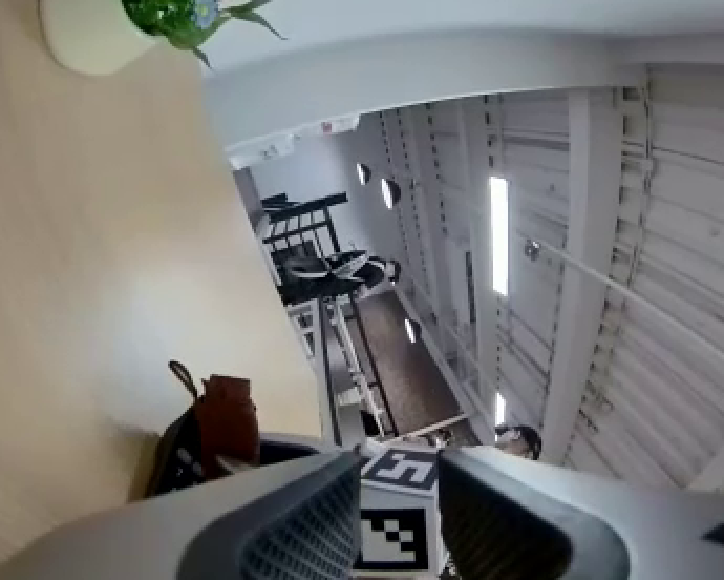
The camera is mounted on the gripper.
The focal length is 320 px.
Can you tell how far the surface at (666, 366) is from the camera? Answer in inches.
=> 70.0 in
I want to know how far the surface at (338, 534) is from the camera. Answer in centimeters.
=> 9.2 cm
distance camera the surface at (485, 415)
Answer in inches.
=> 173.2 in
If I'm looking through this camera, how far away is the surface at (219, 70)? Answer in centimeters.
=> 89.8 cm
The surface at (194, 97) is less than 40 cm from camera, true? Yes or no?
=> no
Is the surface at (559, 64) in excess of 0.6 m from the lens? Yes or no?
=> yes
